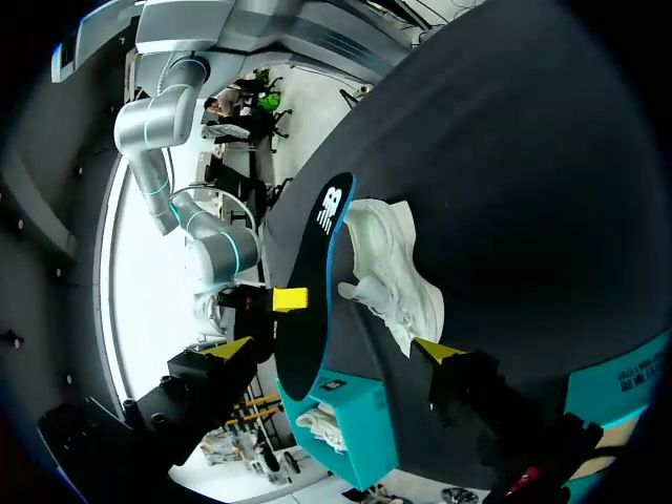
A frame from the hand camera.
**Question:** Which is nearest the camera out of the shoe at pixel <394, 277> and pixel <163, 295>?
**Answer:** the shoe at pixel <394, 277>

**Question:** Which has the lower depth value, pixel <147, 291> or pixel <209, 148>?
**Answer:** pixel <147, 291>

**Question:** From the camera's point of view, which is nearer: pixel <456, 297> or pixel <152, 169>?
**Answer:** pixel <456, 297>

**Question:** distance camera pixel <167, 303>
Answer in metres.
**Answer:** 2.31 meters

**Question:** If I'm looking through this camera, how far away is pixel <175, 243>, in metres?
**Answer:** 2.57 meters

